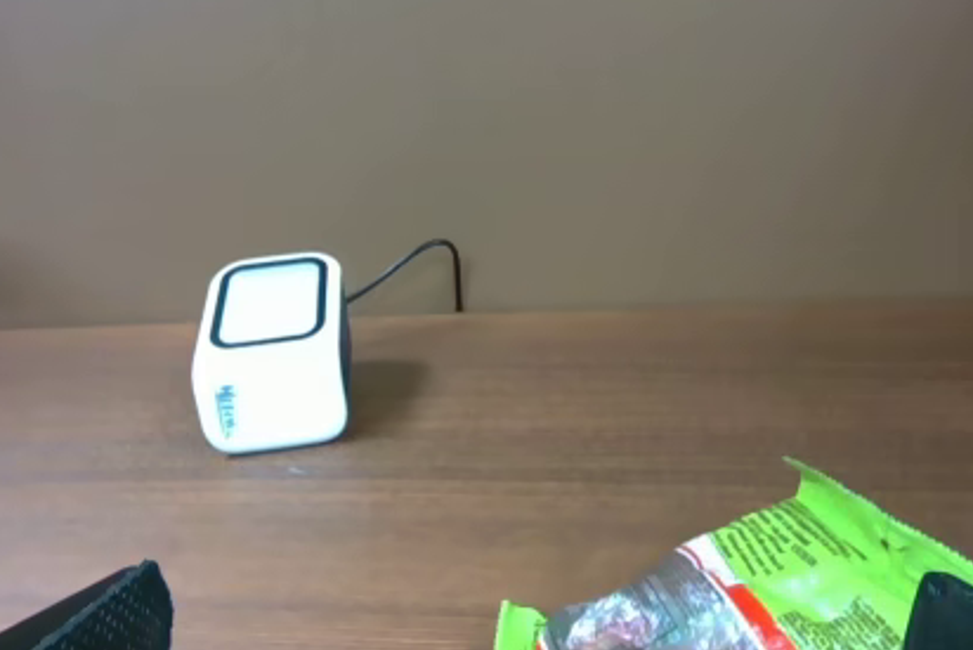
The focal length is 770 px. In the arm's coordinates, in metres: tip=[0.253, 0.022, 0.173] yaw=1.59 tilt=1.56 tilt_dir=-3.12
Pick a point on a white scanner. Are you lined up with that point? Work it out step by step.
White scanner: pixel (275, 329)
Going straight down, the gripper lands: below the picture
Gap right in the picture ≈ -0.176 m
Gap up in the picture ≈ 0.357 m
Picture right, in the arm's axes = (cos(yaw), sin(yaw)) = (cos(1.59), sin(1.59)) = (-0.019, 1.000)
Picture up, in the arm's axes = (-sin(yaw), cos(yaw)) = (-1.000, -0.019)
Move = gap right * picture right + gap up * picture up = -0.176 * (-0.019, 1.000) + 0.357 * (-1.000, -0.019) = (-0.354, -0.183) m
Target = tip + move = (0.253, 0.022) + (-0.354, -0.183) = (-0.101, -0.161) m
Length of the move = sqrt((-0.354)^2 + (-0.183)^2) = 0.399 m
Lined up (within 0.02 m)? 0.399 >= 0.02, so no
